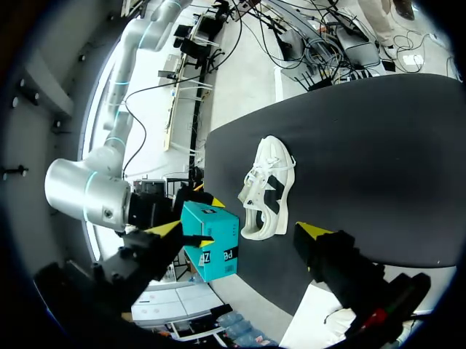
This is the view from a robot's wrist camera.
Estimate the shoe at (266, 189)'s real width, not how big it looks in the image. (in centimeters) 12.2cm
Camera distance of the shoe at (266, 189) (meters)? 0.378m
